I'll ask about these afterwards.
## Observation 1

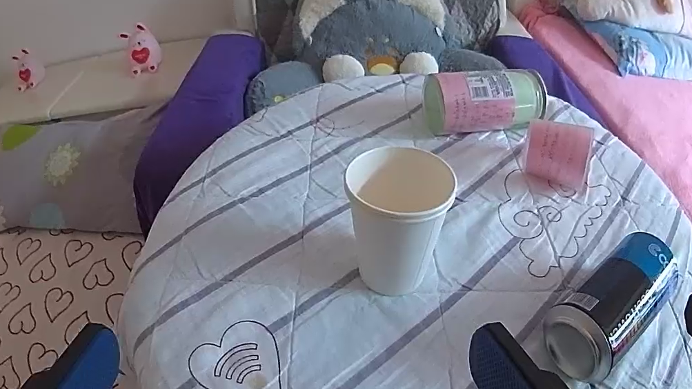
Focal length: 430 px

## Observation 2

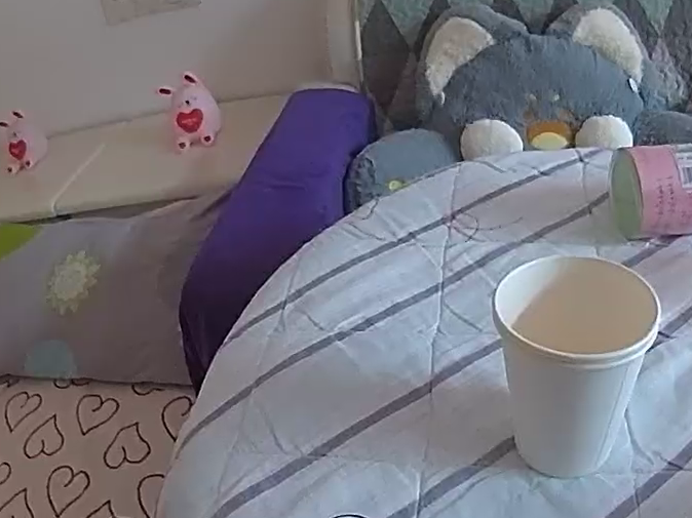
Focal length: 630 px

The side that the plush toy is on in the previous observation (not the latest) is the left.
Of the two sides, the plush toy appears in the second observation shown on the left.
